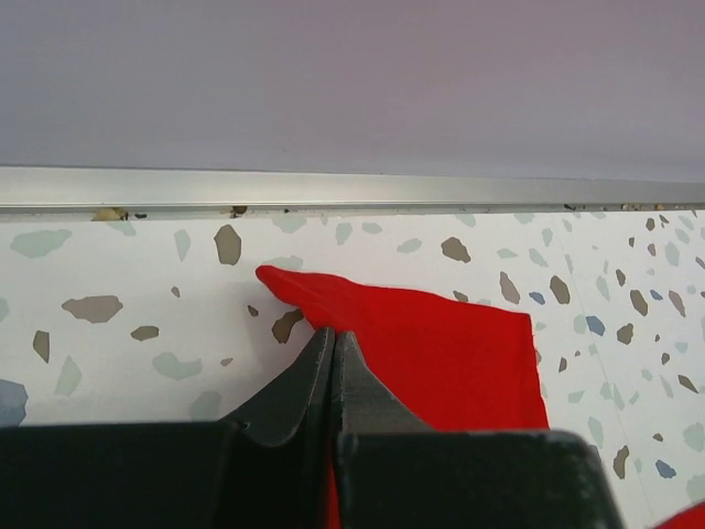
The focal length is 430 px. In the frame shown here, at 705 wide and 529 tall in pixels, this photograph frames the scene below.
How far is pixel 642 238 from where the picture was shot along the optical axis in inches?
12.53

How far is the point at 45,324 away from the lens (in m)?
0.167

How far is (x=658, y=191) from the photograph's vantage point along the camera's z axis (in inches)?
13.66

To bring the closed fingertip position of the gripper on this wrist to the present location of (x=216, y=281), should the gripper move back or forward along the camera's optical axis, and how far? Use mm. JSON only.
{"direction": "forward", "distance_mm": 48}

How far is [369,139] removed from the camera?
0.226 meters

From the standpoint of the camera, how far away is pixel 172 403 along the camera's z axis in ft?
0.569

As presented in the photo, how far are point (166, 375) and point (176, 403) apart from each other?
0.041 ft

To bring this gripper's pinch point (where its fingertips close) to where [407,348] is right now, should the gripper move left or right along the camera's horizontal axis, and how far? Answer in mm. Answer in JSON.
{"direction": "right", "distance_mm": 32}

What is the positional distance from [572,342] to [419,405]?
0.116 metres

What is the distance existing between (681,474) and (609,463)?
5.7 centimetres

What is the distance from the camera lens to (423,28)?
0.165 meters

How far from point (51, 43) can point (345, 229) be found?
14.1 cm

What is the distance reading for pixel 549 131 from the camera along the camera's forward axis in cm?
25.3

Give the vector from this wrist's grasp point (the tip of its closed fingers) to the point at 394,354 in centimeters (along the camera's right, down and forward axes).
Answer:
(2.6, 1.8, 6.3)

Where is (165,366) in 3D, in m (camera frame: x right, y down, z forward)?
(-0.080, 0.041, 0.177)

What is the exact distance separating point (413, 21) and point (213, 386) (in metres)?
0.166

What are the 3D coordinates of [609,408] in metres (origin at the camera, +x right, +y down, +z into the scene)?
(0.149, 0.083, 0.253)

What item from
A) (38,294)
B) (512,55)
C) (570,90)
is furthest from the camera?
(570,90)

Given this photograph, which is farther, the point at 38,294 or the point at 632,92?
the point at 632,92

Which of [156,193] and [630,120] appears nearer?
[156,193]

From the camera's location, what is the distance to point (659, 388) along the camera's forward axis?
0.896 ft

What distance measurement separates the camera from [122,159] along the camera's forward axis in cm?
20.0

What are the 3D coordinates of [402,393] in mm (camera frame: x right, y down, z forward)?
(21, 60, 205)

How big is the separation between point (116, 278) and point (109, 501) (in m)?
0.175

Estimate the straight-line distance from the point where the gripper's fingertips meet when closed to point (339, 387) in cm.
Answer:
5.4

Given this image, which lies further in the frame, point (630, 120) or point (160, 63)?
point (630, 120)

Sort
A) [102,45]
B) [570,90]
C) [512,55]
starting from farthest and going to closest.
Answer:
[570,90], [512,55], [102,45]
